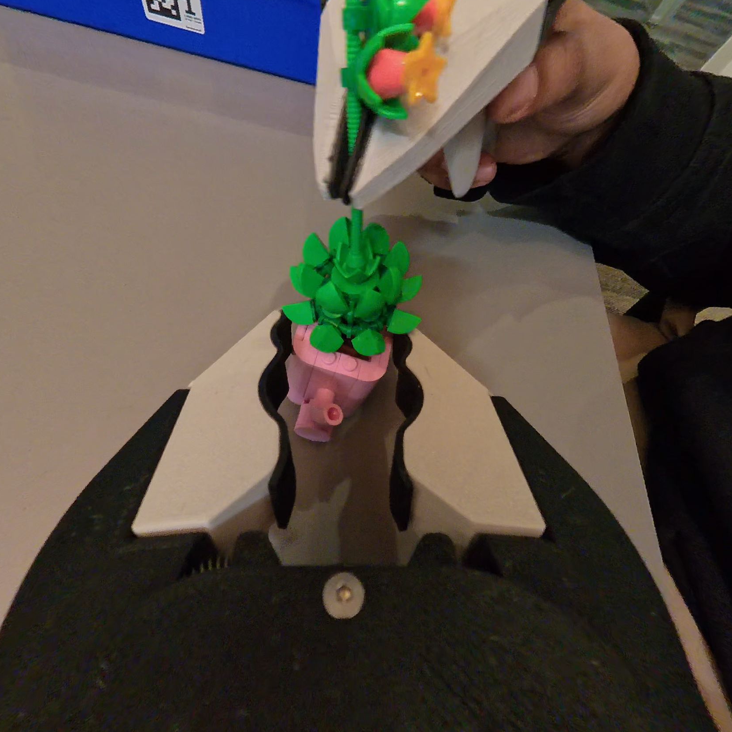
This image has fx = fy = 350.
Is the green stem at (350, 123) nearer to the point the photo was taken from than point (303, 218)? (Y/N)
Y
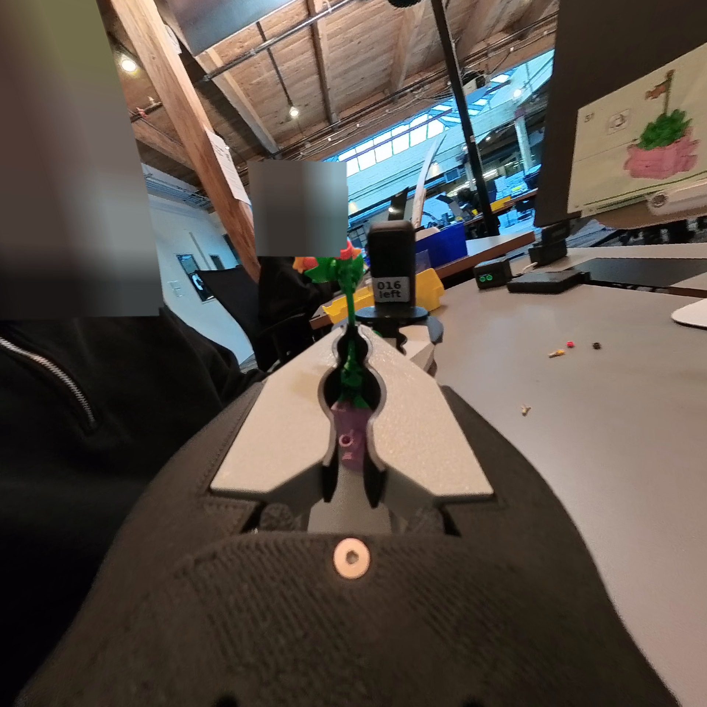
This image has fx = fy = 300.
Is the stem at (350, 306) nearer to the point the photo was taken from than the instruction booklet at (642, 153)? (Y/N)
Y
